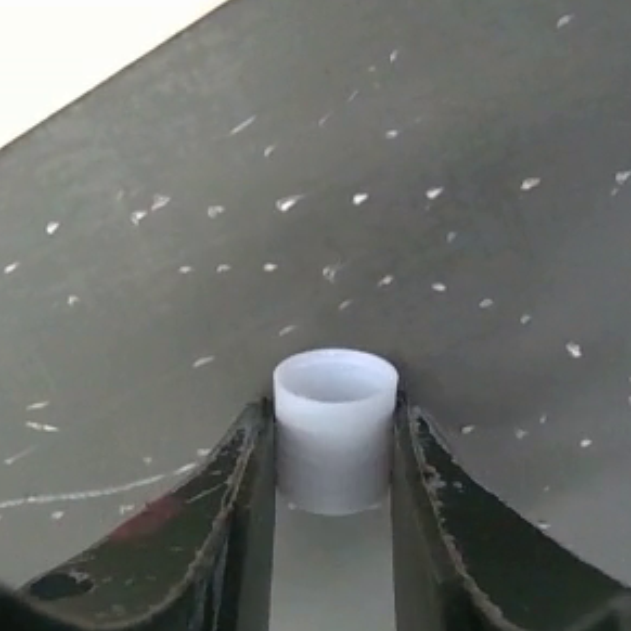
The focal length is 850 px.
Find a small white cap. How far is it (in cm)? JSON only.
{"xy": [332, 410], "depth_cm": 13.0}
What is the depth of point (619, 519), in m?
0.161
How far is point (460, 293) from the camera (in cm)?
14.4
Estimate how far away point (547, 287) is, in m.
0.144
